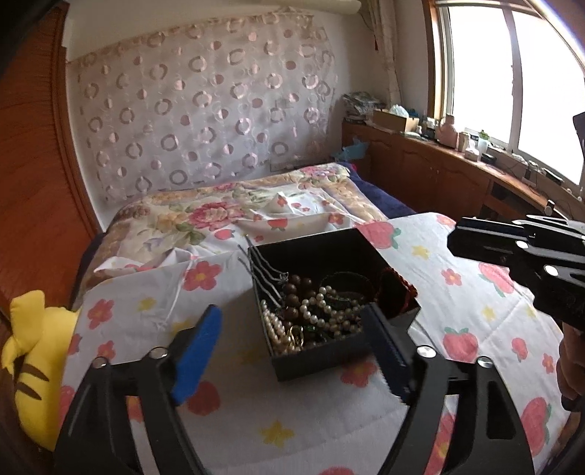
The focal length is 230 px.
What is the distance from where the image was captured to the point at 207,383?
0.16 m

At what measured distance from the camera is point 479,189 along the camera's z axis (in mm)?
910

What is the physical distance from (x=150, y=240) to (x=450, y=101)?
224.1 centimetres

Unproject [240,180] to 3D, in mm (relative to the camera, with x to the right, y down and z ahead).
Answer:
(-463, -511, 1942)

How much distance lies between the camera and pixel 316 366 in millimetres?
161

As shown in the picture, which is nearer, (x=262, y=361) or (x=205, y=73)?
(x=262, y=361)

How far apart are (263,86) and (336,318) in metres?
1.91

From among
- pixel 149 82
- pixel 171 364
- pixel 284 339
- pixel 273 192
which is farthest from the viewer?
pixel 149 82

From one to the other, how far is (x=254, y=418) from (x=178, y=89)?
76.94 inches

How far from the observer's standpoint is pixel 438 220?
1.214ft

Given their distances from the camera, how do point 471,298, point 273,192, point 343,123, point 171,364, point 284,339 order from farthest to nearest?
point 343,123
point 273,192
point 471,298
point 284,339
point 171,364

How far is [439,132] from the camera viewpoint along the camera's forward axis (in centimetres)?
125.8

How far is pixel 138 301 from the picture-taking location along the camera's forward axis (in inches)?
9.35

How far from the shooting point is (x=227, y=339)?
0.20m

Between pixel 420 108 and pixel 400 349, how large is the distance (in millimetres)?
2095

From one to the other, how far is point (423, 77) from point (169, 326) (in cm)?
217.2

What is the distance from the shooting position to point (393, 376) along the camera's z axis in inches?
2.68

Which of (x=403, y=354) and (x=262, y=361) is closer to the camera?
(x=403, y=354)

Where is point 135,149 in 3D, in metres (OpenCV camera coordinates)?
(-1.275, -0.737, 1.419)

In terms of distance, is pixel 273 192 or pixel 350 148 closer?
pixel 273 192

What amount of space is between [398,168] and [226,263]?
1.58 metres

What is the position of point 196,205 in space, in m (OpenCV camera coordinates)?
(-0.473, -0.164, 1.044)

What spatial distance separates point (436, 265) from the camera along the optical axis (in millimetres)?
274
